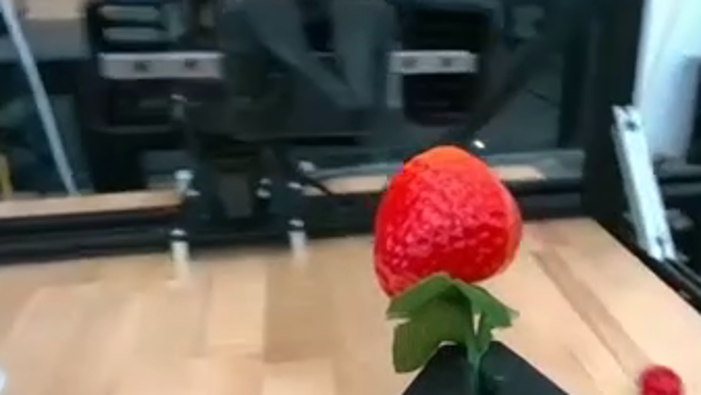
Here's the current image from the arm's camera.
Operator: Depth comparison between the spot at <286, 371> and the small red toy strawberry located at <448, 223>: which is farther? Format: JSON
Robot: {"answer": "spot at <286, 371>"}
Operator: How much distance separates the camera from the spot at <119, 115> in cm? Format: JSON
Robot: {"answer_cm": 31.6}
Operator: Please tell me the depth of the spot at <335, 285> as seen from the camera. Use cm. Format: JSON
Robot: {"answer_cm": 56.5}
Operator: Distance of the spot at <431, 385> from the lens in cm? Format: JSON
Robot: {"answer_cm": 8.3}
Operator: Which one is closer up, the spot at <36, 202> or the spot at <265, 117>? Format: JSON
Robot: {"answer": "spot at <265, 117>"}
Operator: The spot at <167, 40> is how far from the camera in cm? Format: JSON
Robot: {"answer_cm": 30.5}
